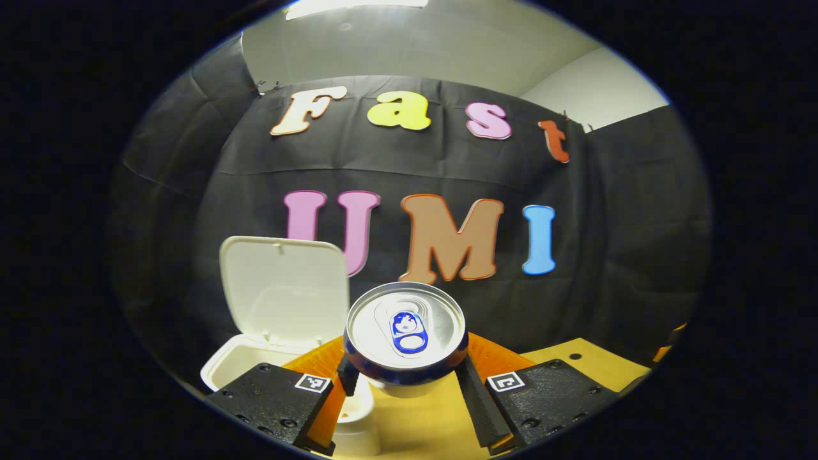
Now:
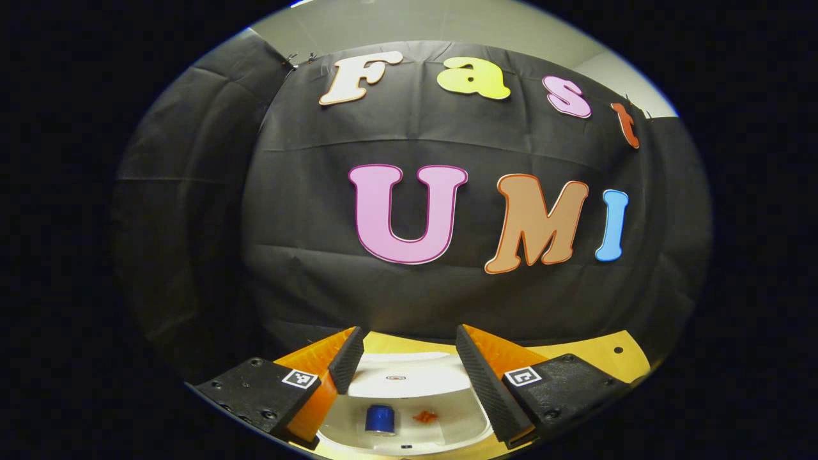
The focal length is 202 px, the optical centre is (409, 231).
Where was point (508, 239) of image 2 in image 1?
[418, 255]
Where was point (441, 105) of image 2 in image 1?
[366, 137]
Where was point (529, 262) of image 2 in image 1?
[446, 277]
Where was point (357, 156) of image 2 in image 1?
[293, 183]
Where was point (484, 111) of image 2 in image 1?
[403, 141]
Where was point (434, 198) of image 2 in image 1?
[351, 219]
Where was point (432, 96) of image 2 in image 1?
[360, 130]
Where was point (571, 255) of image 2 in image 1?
[494, 271]
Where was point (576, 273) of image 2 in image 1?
[505, 287]
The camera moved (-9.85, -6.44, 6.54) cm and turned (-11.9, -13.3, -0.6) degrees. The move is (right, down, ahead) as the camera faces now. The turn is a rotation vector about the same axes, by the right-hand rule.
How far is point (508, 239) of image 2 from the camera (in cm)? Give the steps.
Same point in image 1: (418, 255)
Lens distortion: too large to triangulate
Estimated depth ≈ 48.8 cm
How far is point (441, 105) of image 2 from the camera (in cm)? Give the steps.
Same point in image 1: (366, 137)
Lens distortion: too large to triangulate
Estimated depth ≈ 46.8 cm
